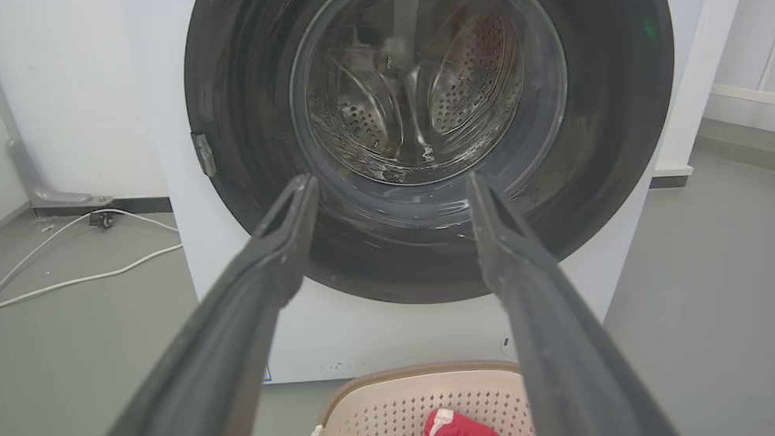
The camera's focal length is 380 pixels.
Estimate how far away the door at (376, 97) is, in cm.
38.1
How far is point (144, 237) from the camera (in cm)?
99.6
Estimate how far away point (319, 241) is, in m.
0.450
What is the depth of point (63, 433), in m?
0.552
